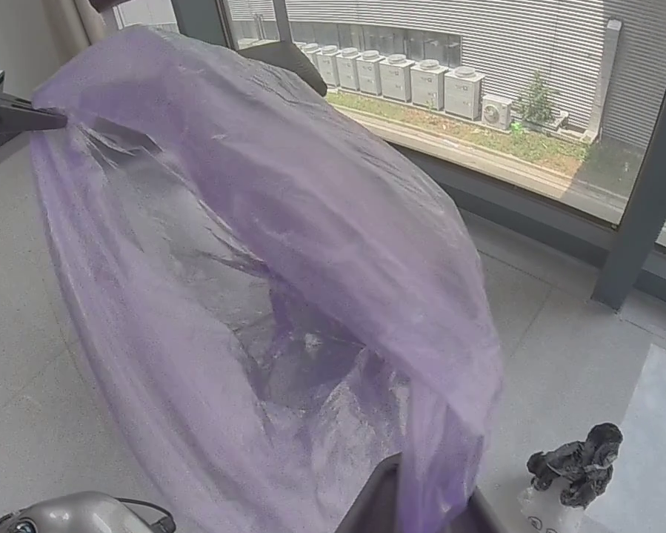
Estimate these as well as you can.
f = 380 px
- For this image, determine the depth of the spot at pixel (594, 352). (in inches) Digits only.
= 22.5
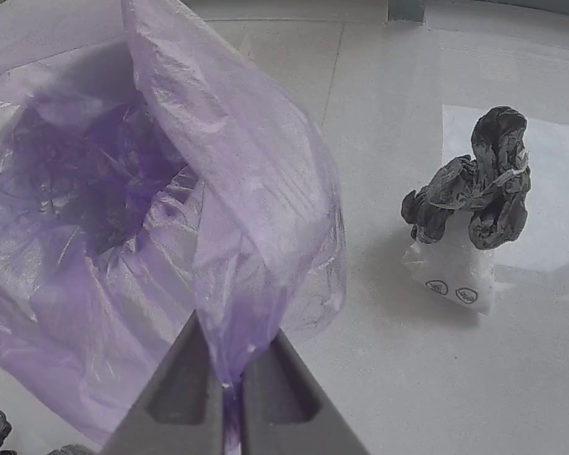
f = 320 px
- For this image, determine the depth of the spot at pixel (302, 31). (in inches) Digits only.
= 19.7
